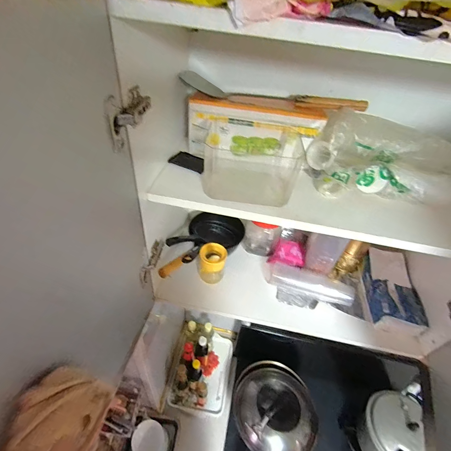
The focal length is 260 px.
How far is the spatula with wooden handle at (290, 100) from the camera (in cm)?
54.2
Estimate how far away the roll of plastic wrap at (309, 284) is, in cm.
70.3
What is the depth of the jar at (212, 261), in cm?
69.8
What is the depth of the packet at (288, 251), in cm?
77.7
